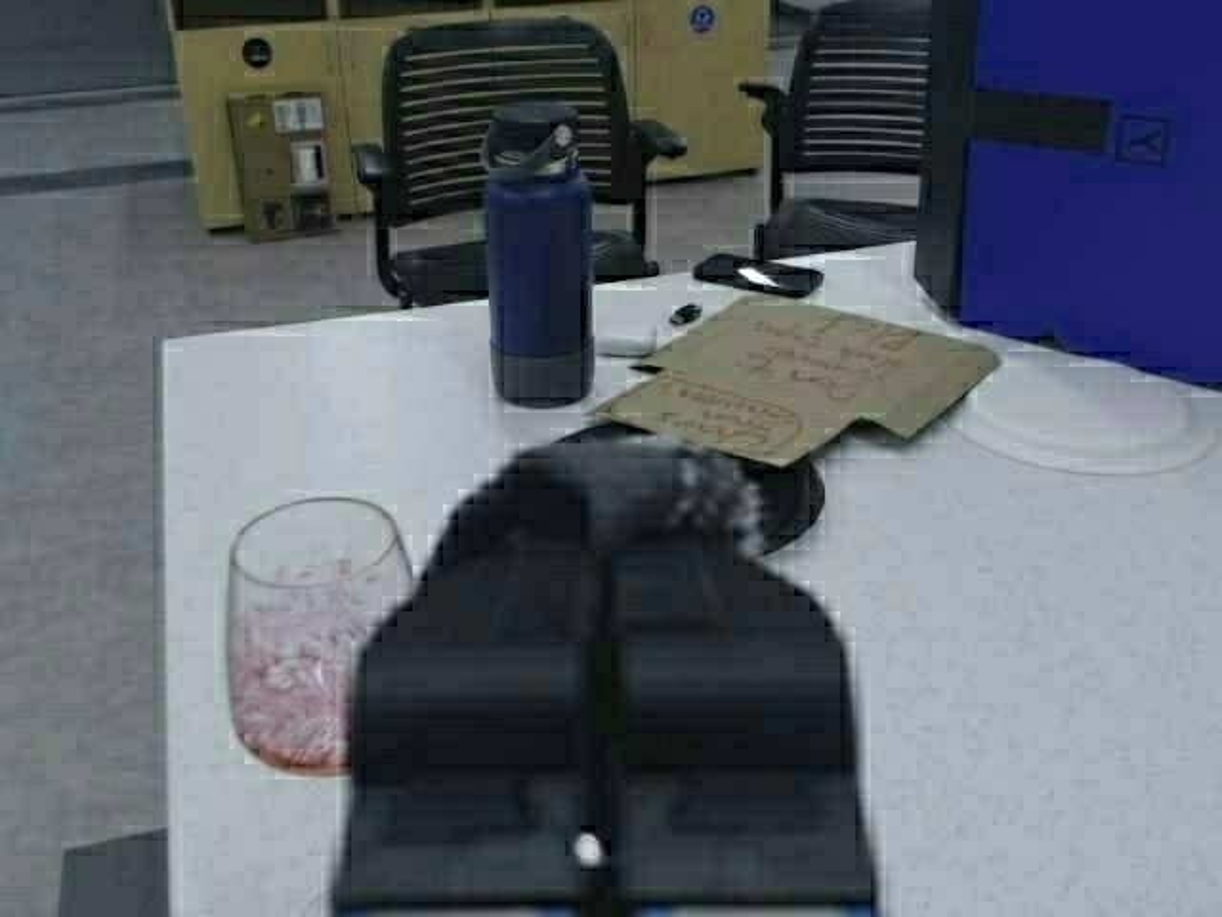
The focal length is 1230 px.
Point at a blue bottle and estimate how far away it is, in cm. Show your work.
Position in the image: (537, 201)
Edge pixels: (537, 103), (541, 405)
Size in pixels = √((541 - 537)² + (405 - 103)²) = 302 px
Real size ≈ 24.0 cm
Distance from the camera = focal length · real size / size in pixels = 1230 · 24.0 / 302 = 97.7 cm
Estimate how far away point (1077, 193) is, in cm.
102.5
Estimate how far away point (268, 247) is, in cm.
395.4
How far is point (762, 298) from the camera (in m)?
1.182
